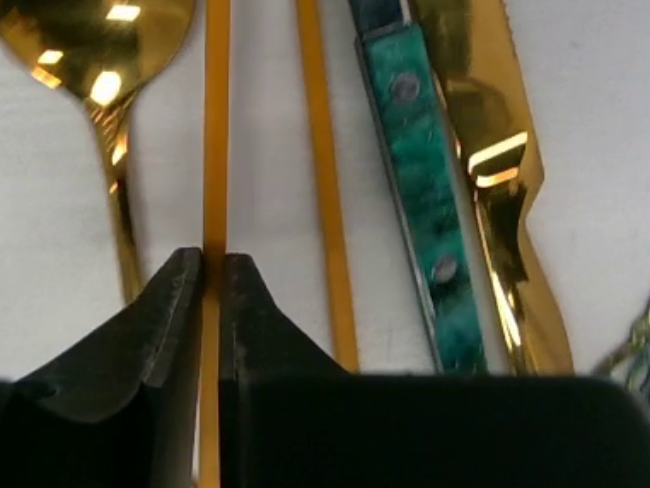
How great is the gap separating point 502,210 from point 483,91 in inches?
1.22

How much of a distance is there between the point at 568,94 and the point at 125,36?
0.327ft

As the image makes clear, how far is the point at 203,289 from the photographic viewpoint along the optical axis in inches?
5.73

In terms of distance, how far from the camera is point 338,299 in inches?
6.69

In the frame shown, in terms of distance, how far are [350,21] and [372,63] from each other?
0.010m

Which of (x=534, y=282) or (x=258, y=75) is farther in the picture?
(x=534, y=282)

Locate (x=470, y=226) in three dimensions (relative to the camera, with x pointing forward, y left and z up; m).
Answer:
(0.163, -0.034, 0.005)

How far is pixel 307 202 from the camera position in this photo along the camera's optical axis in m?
0.157

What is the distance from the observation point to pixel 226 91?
13.5cm

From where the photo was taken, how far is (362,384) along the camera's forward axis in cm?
3.5

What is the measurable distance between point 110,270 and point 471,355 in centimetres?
9.4

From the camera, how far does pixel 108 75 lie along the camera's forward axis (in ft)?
0.417

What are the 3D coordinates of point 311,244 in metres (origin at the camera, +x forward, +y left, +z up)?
(0.163, 0.004, 0.000)

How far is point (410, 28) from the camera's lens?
13.5 cm

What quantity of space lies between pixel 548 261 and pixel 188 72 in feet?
0.336

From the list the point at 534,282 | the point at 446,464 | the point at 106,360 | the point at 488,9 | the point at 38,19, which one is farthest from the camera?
the point at 534,282

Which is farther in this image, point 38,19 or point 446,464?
point 38,19

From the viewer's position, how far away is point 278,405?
1.55 inches

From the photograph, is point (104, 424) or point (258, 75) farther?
point (258, 75)

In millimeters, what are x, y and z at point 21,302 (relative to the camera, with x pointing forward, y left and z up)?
(156, 74, -15)

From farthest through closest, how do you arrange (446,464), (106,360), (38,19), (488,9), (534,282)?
(534,282) → (488,9) → (38,19) → (106,360) → (446,464)

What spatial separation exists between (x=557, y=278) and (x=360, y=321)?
0.052 metres

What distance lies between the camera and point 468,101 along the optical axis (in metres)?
0.146
